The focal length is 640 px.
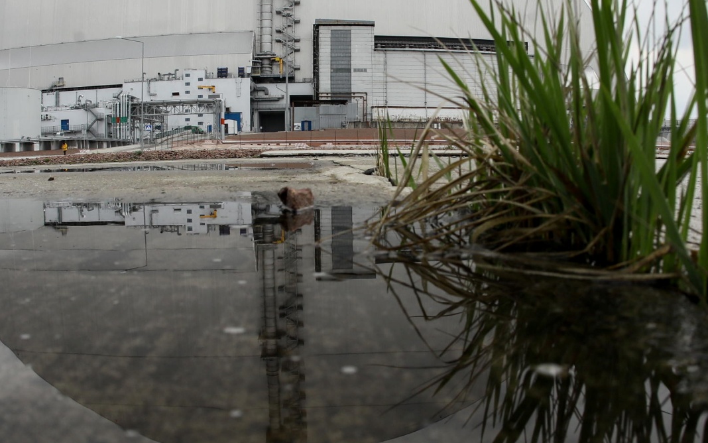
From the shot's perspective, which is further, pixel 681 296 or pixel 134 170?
pixel 134 170

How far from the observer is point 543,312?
1.27m

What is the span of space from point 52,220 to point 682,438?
2.70 m

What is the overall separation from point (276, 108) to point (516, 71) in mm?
29842

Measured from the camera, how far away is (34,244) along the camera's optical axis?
2.23 m

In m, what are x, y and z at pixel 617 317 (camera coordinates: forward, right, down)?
(1.20, 0.46, 0.17)

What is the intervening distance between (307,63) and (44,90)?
569 inches

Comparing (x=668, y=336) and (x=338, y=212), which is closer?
(x=668, y=336)

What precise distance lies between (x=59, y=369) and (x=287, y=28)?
3301 centimetres

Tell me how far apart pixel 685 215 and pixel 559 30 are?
0.68m

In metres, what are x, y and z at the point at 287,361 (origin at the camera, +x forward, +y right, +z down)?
(1.06, -0.11, 0.22)

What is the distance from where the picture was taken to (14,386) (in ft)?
3.06

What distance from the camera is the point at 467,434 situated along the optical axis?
0.82m

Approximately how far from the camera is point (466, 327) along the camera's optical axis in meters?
1.24

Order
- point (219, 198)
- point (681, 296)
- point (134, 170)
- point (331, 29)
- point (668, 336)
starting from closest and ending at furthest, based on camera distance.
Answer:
point (668, 336) → point (681, 296) → point (219, 198) → point (134, 170) → point (331, 29)

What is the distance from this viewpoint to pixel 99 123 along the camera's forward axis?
28.3 metres

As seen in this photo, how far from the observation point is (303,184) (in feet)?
14.0

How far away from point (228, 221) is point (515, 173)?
123 centimetres

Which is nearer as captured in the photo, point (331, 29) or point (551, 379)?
point (551, 379)

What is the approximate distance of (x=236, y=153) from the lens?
1011 centimetres

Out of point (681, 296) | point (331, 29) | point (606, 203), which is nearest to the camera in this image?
point (681, 296)

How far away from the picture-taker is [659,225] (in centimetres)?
146

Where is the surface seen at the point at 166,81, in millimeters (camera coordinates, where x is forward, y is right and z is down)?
(28704, -8683, -6498)
